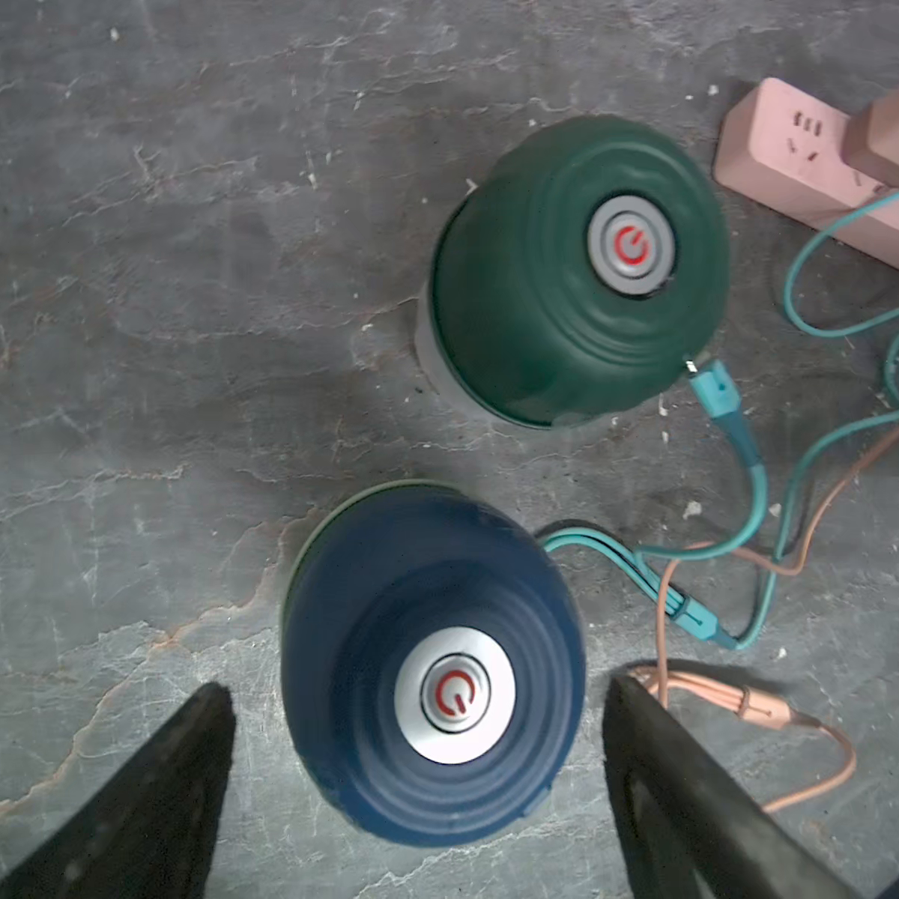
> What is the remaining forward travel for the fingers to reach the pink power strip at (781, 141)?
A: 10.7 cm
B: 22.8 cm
B
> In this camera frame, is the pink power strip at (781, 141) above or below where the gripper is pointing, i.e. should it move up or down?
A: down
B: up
B
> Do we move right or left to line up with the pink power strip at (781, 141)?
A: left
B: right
B
